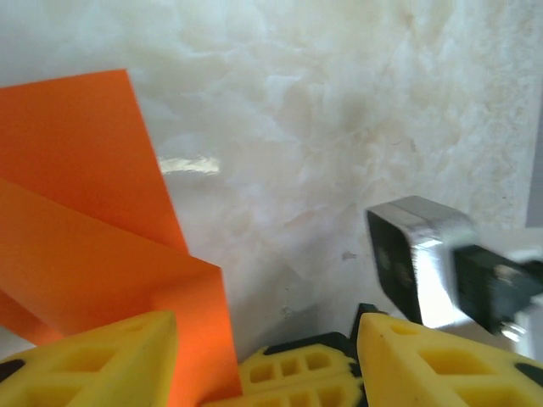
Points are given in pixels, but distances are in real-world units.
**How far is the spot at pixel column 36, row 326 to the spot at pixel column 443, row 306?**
~123 mm

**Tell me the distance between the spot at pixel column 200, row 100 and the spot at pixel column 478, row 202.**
~319 mm

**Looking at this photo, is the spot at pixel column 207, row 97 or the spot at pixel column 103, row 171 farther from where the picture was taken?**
The spot at pixel column 207, row 97

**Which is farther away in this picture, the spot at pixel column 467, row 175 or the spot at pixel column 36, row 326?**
The spot at pixel column 467, row 175

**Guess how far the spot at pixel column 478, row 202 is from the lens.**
~332 mm

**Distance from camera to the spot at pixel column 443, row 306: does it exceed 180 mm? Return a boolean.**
False

